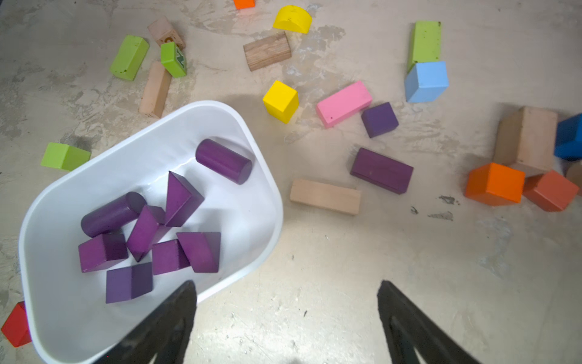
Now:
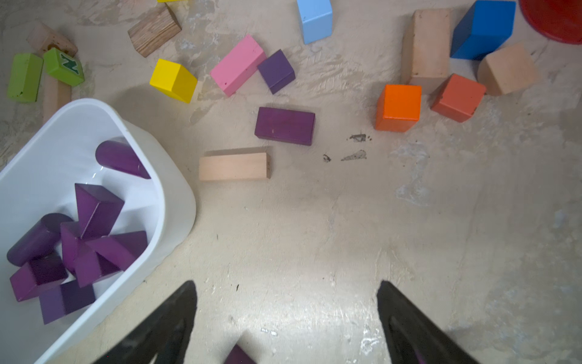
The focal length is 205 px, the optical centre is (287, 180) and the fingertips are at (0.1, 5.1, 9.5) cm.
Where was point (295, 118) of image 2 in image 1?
[394, 167]
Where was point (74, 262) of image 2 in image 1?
[150, 247]
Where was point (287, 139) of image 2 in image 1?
[381, 184]
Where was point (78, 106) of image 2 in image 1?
[209, 106]
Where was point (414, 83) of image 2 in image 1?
[517, 168]
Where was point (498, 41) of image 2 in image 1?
out of view
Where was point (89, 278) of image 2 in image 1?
[165, 268]
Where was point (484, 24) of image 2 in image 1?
out of view
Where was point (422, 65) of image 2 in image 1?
[527, 154]
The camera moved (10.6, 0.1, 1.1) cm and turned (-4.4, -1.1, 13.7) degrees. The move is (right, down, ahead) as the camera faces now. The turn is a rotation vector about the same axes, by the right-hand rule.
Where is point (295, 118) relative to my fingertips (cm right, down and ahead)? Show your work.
Same point in image 1: (394, 167)
Lens distortion: small
With the camera's turn undone = (394, 167) rotated by (4.4, 1.1, -13.7) degrees = (392, 125)
Disparity in x = 392 - 295 = 97 px
Pixels from centre = 392 - 287 = 105 px
Depth = (focal length * move right - pixels from centre * move ahead) / disparity = (205 * 10.6 - 105 * 1.1) / 97 = (2173 - 115.5) / 97 = 2057.5 / 97 = 21.2 cm
Right of the camera: about 0.8 cm
Down from the camera: about -6.0 cm
From the fingertips = (right, down, depth) - fingertips = (0.8, -6.0, 21.2) - (0.1, 5.1, 9.5) = (0.7, -11.1, 11.7) cm
Between the fingers? no
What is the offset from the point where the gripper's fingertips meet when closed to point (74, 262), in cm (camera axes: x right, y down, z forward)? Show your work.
Same point in image 1: (150, 247)
Lens distortion: small
With the camera's turn undone = (150, 247) rotated by (4.4, 1.1, -13.7) degrees = (176, 258)
Disparity in x = 176 - 74 = 102 px
Pixels from centre = 176 - 287 = -111 px
Depth = (focal length * move right - pixels from centre * move ahead) / disparity = (205 * 10.6 - (-111) * 1.1) / 102 = (2173 - (-122.1)) / 102 = 2295.1 / 102 = 22.5 cm
Right of the camera: about -23.5 cm
Down from the camera: about 8.5 cm
From the fingertips = (right, down, depth) - fingertips = (-23.5, 8.5, 22.5) - (0.1, 5.1, 9.5) = (-23.6, 3.4, 13.0) cm
Between the fingers? no
